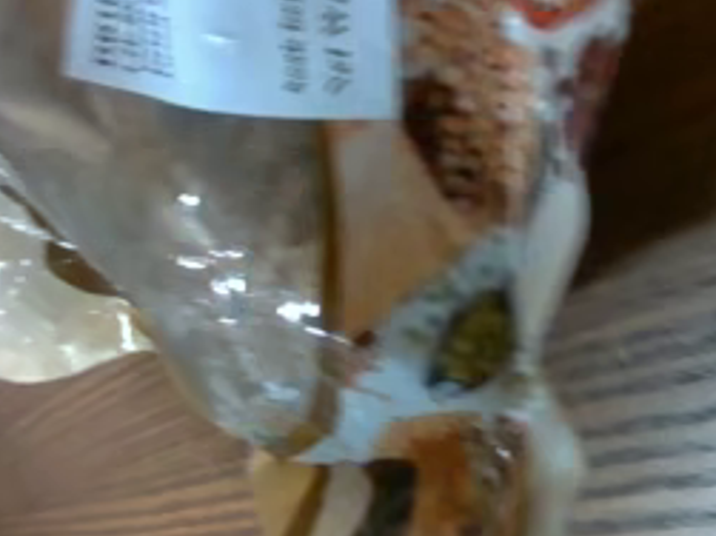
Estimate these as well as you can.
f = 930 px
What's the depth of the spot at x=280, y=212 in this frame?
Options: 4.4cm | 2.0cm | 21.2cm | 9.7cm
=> 9.7cm
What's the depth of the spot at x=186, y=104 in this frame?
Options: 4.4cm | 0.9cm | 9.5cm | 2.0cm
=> 9.5cm
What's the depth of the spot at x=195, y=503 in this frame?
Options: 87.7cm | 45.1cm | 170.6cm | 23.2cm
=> 23.2cm
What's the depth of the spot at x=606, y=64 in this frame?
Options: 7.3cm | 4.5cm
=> 7.3cm
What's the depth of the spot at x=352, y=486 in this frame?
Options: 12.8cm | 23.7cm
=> 12.8cm
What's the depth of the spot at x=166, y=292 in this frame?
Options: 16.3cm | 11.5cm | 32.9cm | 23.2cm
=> 11.5cm
